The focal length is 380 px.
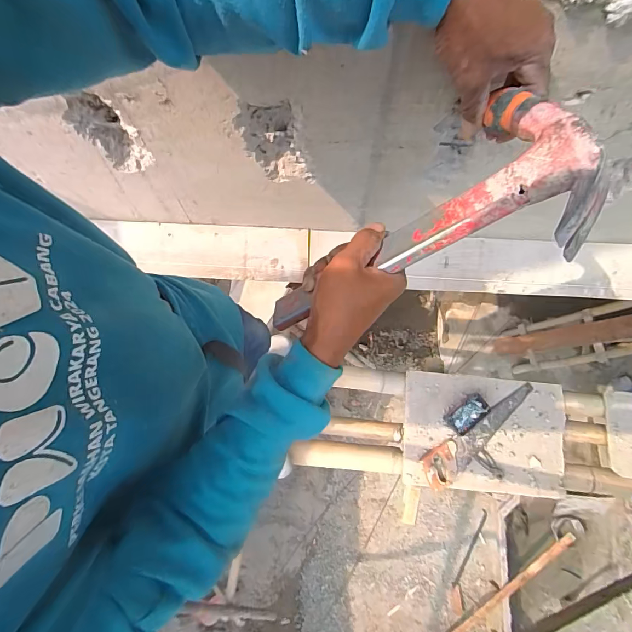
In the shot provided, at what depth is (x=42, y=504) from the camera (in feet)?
0.658

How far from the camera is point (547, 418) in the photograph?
4.111ft

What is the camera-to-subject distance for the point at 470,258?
67.6 cm

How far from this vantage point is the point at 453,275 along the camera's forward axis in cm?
68.4

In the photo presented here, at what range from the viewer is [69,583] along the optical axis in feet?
0.725

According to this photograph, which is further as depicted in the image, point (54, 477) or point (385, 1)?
point (385, 1)

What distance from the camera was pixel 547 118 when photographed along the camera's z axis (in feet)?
0.850

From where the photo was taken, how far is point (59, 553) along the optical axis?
224mm

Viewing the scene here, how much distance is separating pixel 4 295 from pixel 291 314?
8.55 inches

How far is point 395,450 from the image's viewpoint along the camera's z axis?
1.253m

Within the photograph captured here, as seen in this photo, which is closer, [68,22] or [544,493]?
[68,22]

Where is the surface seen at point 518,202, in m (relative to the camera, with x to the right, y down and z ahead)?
(0.136, -0.076, 0.255)

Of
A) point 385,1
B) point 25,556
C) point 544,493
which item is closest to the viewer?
point 25,556

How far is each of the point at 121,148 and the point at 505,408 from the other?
1.289 meters

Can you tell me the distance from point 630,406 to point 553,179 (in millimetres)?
1408

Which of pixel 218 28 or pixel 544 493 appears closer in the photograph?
pixel 218 28

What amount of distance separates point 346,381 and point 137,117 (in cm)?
101.9

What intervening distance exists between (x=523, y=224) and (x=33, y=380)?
26.56 inches

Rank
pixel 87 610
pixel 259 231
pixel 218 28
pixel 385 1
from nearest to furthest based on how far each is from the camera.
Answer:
pixel 87 610, pixel 385 1, pixel 218 28, pixel 259 231

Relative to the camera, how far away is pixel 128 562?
0.845ft

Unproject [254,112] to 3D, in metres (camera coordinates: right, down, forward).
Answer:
(-0.073, -0.243, 0.454)

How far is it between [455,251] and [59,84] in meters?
0.595

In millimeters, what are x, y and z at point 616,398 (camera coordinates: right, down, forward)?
(1010, 277, 1273)
